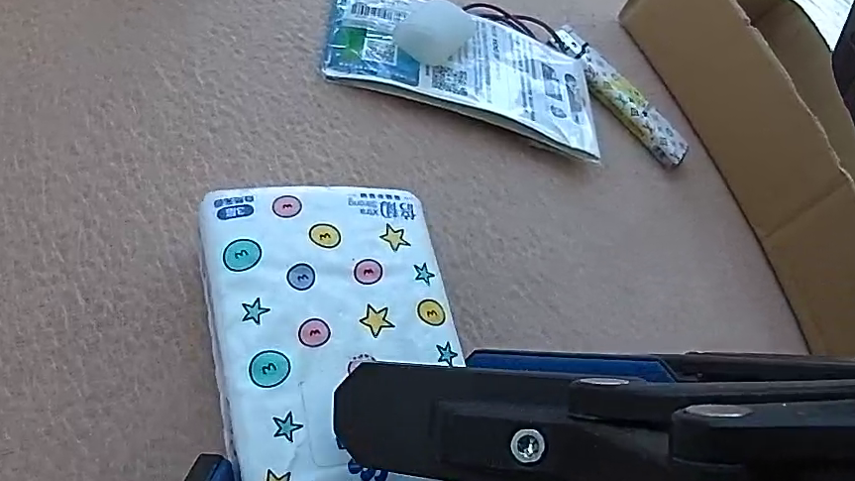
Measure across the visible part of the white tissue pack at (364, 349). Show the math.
Physical span ≈ 5.4 cm
Edges: (216, 370), (460, 337)
Span in pixels = √((460 - 216)² + (370 - 337)²) = 246 px
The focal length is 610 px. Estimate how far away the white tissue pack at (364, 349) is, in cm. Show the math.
Depth = focal length · physical span / span in pixels = 610 · 5.4 / 246 = 13.4 cm
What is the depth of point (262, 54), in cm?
18.7
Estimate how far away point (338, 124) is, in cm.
18.7
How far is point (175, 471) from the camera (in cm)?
12.7
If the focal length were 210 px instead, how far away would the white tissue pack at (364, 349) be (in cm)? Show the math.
Depth = focal length · physical span / span in pixels = 210 · 5.4 / 246 = 4.6 cm
